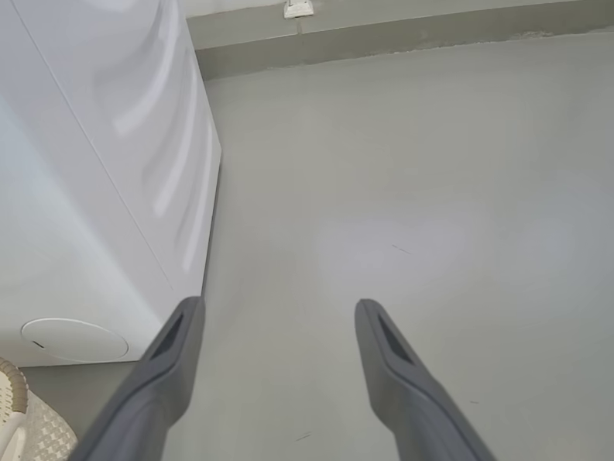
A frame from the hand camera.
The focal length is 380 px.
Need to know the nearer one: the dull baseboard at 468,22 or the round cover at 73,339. That's the round cover.
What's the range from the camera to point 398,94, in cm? Maybe 77.0 cm.
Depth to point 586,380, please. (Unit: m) Depth: 0.379 m.
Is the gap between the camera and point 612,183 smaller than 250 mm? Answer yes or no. No.
